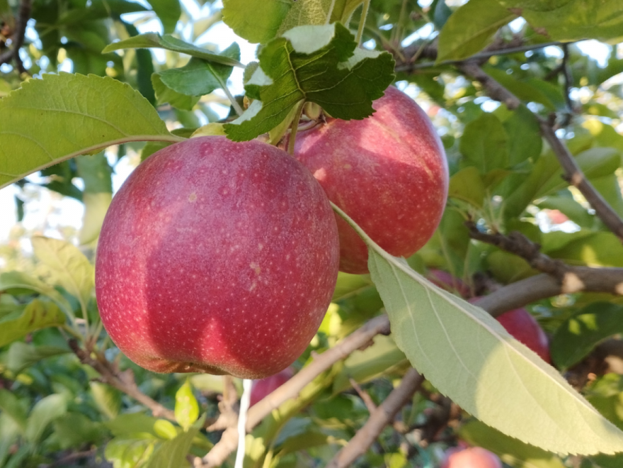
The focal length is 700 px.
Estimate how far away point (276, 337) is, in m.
0.220
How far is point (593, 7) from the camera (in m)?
0.250
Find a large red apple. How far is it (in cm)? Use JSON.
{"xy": [216, 260], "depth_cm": 21.1}
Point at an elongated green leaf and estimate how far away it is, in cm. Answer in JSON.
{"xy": [488, 366], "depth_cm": 22.1}
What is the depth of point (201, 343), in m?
0.222
